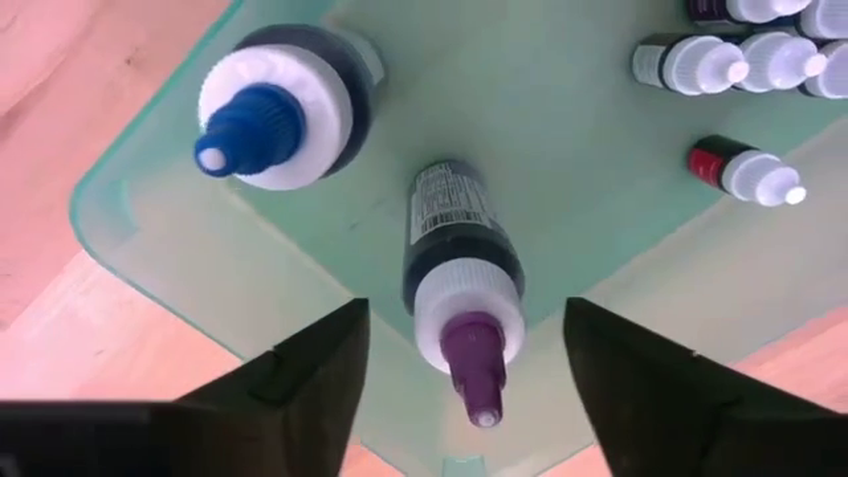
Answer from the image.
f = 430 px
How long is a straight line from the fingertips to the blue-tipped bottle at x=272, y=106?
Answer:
67 millimetres
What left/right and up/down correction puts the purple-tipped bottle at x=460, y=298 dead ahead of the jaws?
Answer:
left by 3 millimetres; up by 10 millimetres
